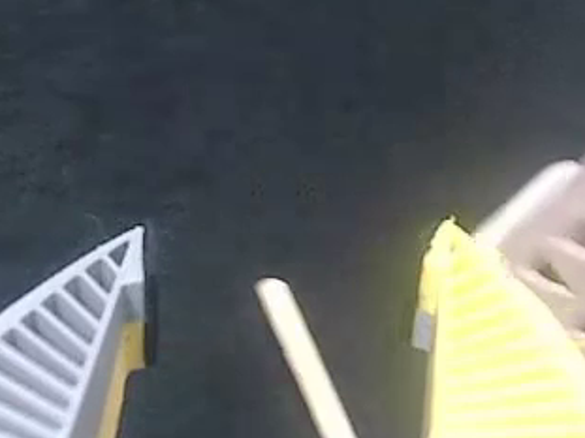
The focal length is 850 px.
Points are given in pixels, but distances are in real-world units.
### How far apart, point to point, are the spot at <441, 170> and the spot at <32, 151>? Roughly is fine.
My estimate is 105 millimetres.

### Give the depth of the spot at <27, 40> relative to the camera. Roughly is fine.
Looks like 208 millimetres.

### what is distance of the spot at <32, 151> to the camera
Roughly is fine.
Estimated at 196 millimetres.

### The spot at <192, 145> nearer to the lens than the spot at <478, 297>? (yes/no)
No

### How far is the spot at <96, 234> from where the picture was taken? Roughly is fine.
It's roughly 193 millimetres from the lens.

